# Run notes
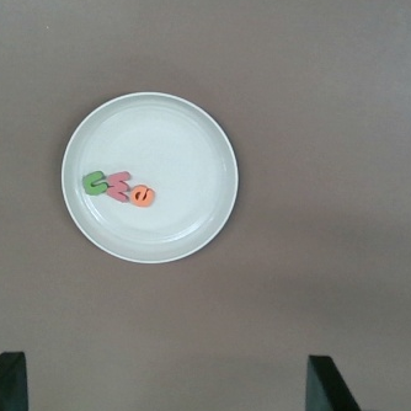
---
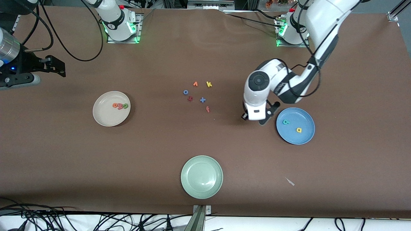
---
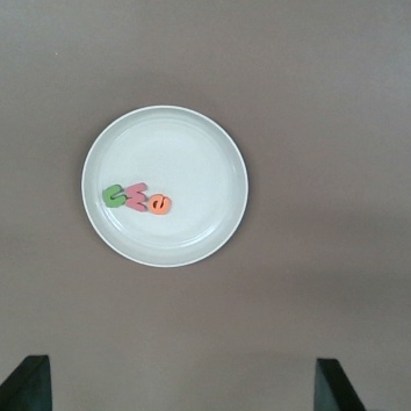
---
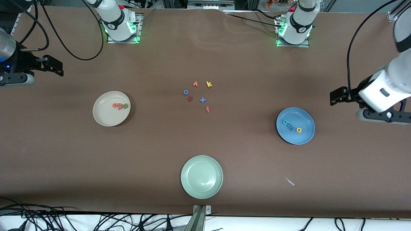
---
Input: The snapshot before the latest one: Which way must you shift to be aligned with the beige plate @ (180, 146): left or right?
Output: left
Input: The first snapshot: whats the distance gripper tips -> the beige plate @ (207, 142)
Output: about 40.0 cm
